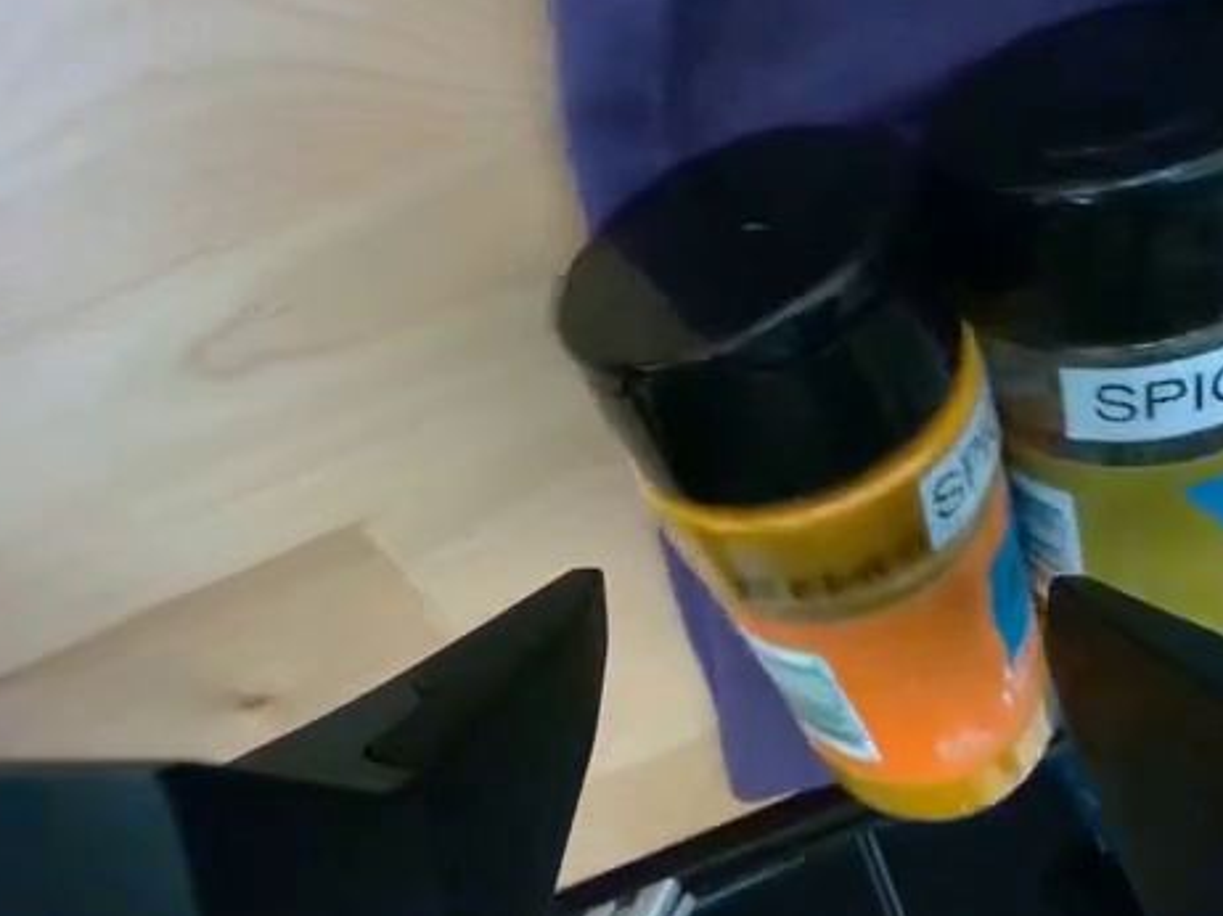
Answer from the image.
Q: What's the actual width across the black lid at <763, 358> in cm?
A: 3.4cm
